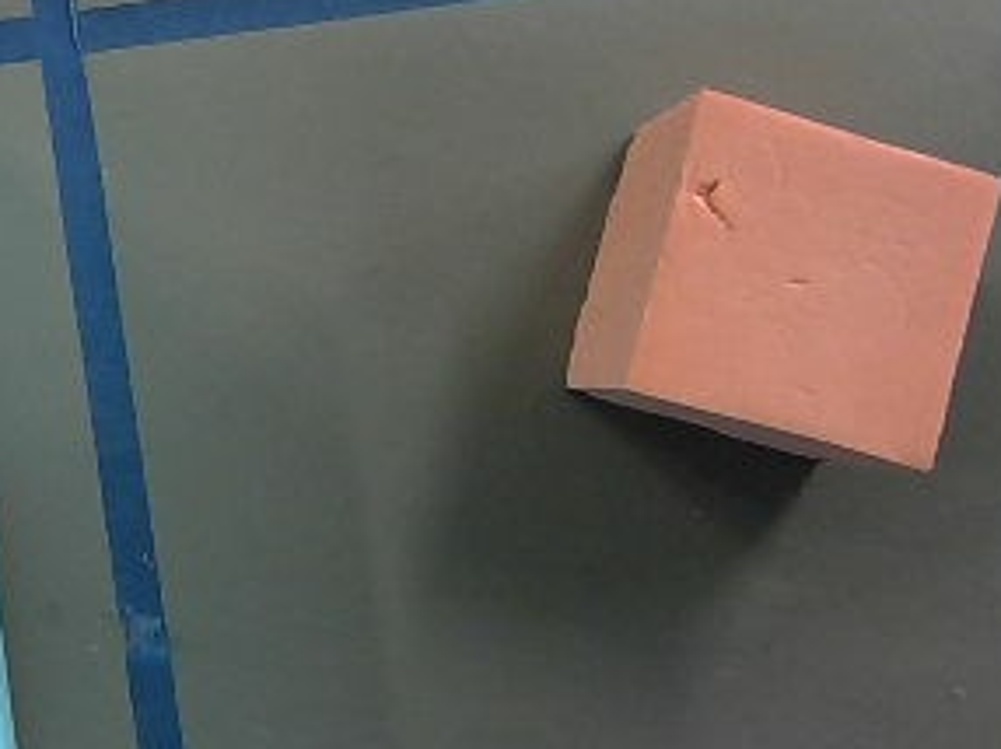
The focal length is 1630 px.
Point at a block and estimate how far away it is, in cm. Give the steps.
Location: (785, 264)
Edges: (607, 230), (965, 329)
Span in pixels = √((965 - 607)² + (329 - 230)²) = 371 px
Physical span ≈ 7.5 cm
Distance = focal length × physical span / span in pixels = 1630 × 7.5 / 371 = 33.0 cm
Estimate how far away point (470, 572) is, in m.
0.368
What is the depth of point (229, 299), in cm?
36.7
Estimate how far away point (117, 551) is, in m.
0.363
